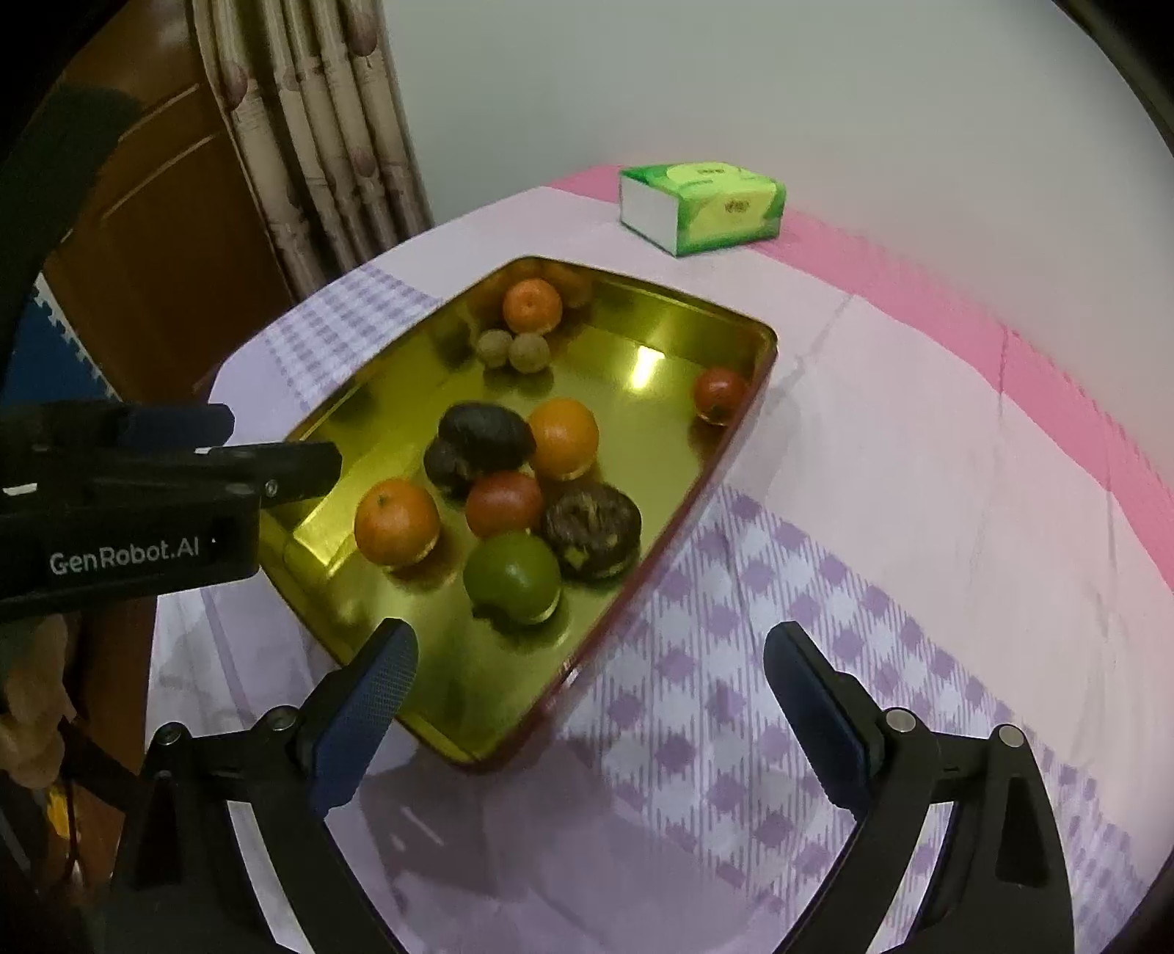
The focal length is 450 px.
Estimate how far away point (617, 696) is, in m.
0.16
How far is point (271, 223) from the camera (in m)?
0.71
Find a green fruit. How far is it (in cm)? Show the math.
Location: (512, 577)
Endpoints: (500, 534), (525, 626)
Apparent size = √((525 − 500)² + (626 − 534)²) = 95 px
Physical size ≈ 3.6 cm
Depth = focal length × physical size / apparent size = 450 × 3.6 / 95 = 17.1 cm
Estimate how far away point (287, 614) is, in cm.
18.5
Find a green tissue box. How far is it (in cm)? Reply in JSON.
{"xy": [701, 206], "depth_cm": 31.0}
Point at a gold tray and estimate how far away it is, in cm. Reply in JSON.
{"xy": [345, 419], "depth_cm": 21.2}
